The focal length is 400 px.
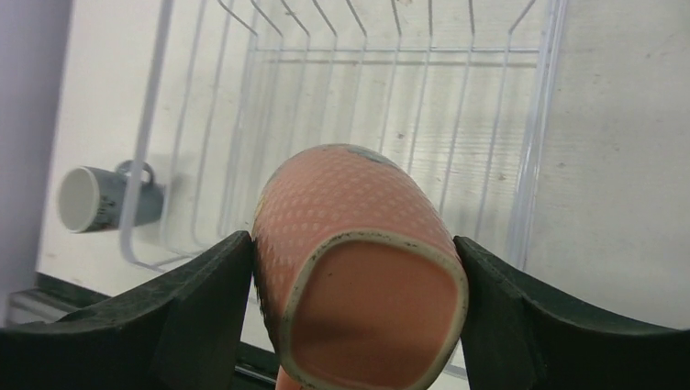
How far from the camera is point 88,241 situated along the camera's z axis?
21.30 inches

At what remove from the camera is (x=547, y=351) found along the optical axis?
0.072m

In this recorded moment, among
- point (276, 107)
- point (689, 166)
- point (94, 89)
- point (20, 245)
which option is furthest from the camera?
point (20, 245)

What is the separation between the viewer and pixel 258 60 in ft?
1.416

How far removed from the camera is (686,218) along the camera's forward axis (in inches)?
10.09

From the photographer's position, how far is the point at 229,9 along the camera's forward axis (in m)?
0.455

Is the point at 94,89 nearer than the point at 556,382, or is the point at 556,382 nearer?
the point at 556,382

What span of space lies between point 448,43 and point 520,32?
5.8 centimetres

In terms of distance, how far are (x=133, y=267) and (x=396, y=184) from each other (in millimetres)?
473

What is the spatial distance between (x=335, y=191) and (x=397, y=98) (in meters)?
0.258

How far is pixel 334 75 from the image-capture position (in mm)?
388

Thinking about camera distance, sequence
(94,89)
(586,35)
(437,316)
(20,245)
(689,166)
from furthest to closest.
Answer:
1. (20,245)
2. (94,89)
3. (586,35)
4. (689,166)
5. (437,316)

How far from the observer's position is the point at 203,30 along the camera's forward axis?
1.548 ft

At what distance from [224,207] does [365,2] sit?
25.6 centimetres

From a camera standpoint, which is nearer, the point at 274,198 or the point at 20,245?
the point at 274,198

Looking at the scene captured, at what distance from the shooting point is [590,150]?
0.935 feet

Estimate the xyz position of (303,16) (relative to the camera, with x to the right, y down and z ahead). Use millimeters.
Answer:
(-43, -184, 409)

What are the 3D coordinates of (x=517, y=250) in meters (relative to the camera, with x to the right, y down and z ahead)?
(0.134, 0.043, 0.302)

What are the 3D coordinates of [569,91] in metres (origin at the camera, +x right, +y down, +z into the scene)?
(0.170, -0.079, 0.294)

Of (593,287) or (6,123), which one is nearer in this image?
(593,287)

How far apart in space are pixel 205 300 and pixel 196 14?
1.545ft

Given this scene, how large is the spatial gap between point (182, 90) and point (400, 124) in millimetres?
282

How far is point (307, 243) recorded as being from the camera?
0.108 meters
